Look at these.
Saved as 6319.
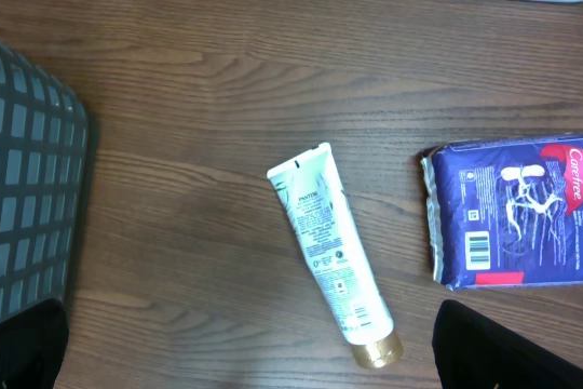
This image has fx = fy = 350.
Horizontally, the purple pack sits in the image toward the right.
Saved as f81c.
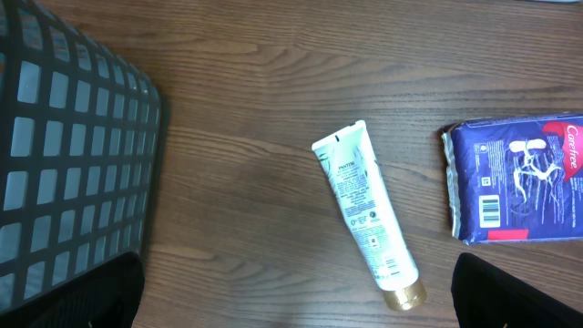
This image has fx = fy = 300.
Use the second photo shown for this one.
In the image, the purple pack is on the right.
